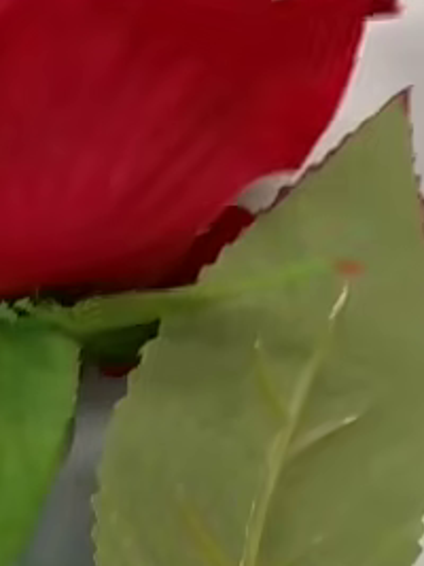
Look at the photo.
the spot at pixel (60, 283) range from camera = 9 centimetres.
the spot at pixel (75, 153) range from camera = 8 centimetres.
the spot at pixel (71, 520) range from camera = 13 centimetres.
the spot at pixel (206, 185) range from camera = 9 centimetres.
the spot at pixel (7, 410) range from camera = 9 centimetres.
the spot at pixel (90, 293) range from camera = 9 centimetres.
